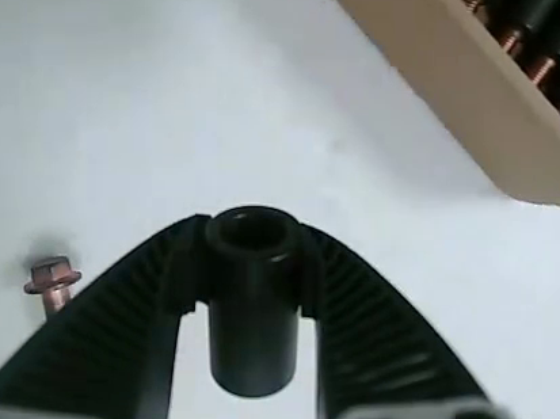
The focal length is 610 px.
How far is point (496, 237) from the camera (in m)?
0.260
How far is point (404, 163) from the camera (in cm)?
25.4
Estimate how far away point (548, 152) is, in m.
0.213
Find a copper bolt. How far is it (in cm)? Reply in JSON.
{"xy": [53, 275], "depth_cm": 21.0}
